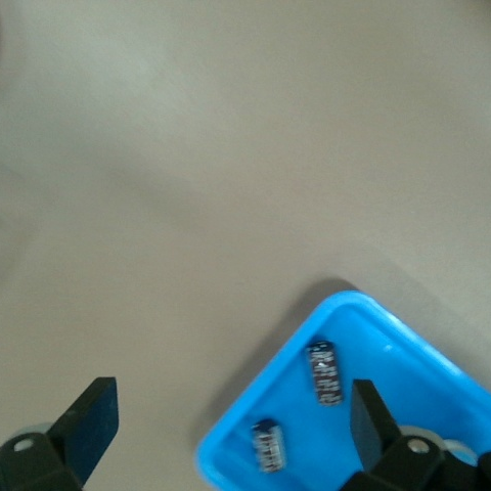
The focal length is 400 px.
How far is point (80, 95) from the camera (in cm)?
40.1
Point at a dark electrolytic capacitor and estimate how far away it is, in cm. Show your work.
Pixel: (320, 352)
Endpoints: (319, 342), (331, 405)
Apparent size = sqrt((331 - 319)^2 + (405 - 342)^2) = 64 px
True size: about 6.7 cm
Distance from the camera = focal length * true size / apparent size = 400 * 6.7 / 64 = 41.9 cm
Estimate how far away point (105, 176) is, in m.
0.411
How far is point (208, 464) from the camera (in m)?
0.418
